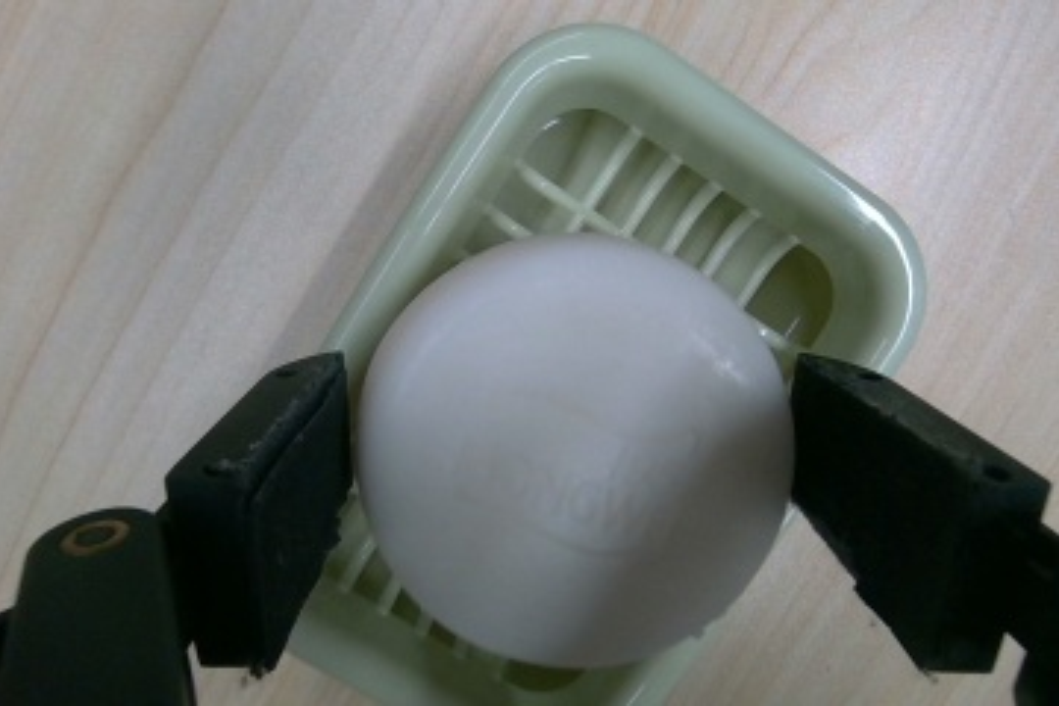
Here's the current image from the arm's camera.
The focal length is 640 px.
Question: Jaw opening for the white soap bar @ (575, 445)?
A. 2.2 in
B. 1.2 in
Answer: A

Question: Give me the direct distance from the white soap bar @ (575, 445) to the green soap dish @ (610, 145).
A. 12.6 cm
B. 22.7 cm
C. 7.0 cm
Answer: C

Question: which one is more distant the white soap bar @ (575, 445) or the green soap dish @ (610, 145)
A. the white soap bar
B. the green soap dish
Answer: B

